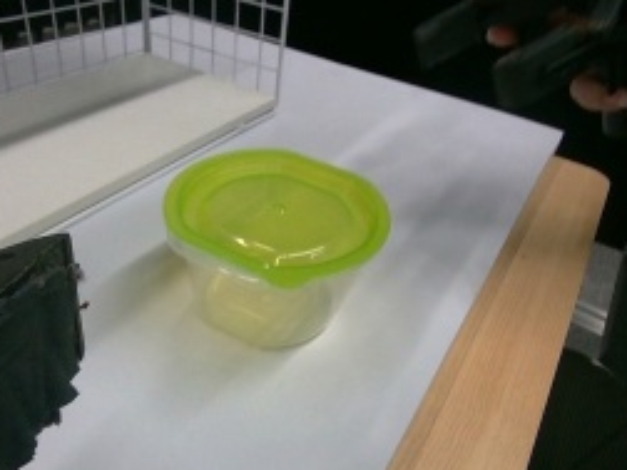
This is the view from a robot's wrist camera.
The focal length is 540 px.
What is the true 3D distance from the surface at 439,142 to the surface at 222,329?
Approx. 11.8 in

Please tell me the depth of the surface at 439,142 as seen from the camera.
Approx. 19.2 in

Which of the surface at 376,147 and the surface at 222,329 is the camera farther from?
The surface at 376,147

Distance from camera to the surface at 145,93: does it exceed 40 in? Return a boolean.
False

From the surface at 429,259, how far is the surface at 53,299?
Approx. 11.4 in

